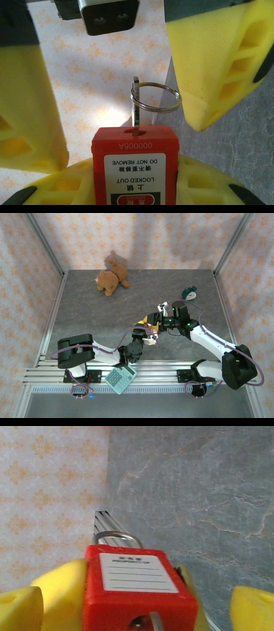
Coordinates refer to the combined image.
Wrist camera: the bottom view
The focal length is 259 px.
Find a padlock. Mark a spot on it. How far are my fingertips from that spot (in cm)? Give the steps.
Where the fingertips would meet: pixel (137, 598), depth ≈ 9.3 cm
Padlock: pixel (138, 606), depth ≈ 8.3 cm
Forward = object depth - fingertip depth = 8.3 - 9.3 = -1.0 cm
Right of the fingertips ≈ 0.0 cm
Down from the fingertips ≈ -0.1 cm
Distance = sqrt(forward^2 + right^2 + down^2) = sqrt((-1.0)^2 + 0.0^2 + (-0.1)^2) = 1.0 cm
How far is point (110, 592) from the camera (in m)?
0.085
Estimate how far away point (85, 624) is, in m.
0.082
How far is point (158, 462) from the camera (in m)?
0.423
